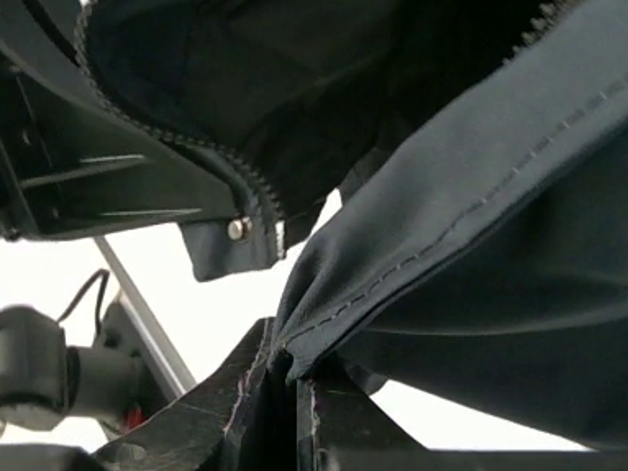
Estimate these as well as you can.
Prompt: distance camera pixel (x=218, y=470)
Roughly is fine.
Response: About 65 mm.

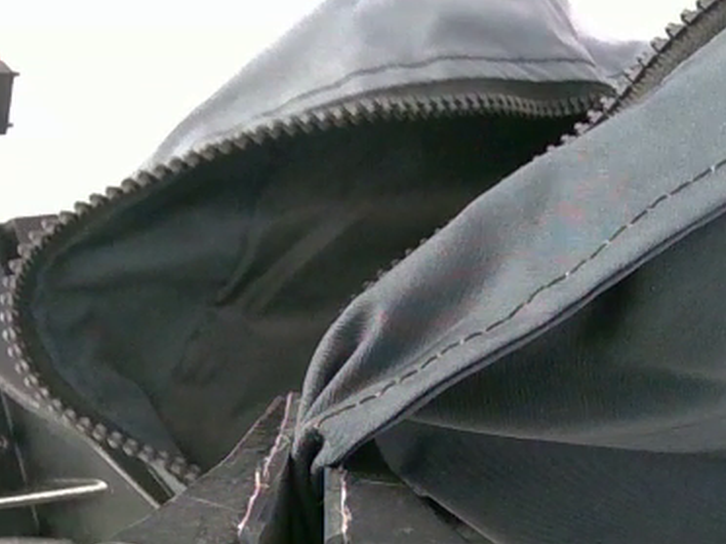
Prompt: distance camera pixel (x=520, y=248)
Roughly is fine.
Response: About 120 mm.

